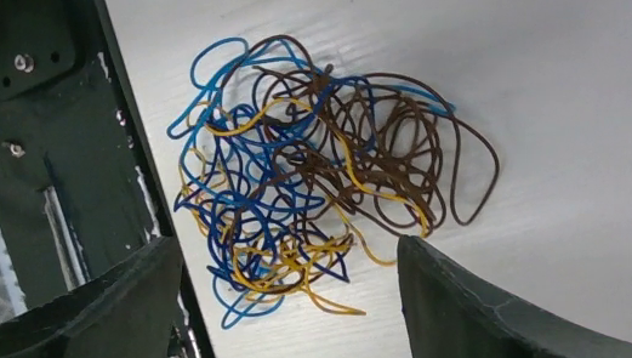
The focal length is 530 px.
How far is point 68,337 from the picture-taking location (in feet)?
0.249

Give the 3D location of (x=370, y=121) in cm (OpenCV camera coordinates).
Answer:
(2.6, -2.7, 25.6)

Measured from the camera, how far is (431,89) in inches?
9.73

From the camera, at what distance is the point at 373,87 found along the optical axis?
0.255m

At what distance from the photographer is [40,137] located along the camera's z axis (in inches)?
12.28

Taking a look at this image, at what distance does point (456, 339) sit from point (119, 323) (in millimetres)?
62

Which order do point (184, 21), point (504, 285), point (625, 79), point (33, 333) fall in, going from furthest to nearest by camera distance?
point (184, 21) → point (504, 285) → point (625, 79) → point (33, 333)

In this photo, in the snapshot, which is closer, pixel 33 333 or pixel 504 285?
pixel 33 333

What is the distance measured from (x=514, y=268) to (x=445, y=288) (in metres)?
0.159

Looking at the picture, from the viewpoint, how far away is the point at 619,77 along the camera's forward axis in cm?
22.7

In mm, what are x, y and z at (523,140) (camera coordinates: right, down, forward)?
(93, -17, 240)

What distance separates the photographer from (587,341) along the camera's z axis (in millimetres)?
77

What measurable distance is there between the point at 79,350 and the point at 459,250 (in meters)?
0.204

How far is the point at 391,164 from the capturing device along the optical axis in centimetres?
24.9

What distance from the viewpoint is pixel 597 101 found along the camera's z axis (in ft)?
0.754

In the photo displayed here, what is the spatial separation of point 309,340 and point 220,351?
5.6 centimetres

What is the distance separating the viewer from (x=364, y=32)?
0.836 ft

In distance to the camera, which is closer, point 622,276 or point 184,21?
point 622,276

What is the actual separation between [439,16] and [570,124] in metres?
0.075

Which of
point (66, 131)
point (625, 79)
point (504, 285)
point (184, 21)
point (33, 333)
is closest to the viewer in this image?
point (33, 333)

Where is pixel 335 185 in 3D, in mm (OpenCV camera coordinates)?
(9, 3, 257)

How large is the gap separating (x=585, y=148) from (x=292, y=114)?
0.440 ft

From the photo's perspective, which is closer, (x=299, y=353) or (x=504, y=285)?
(x=504, y=285)
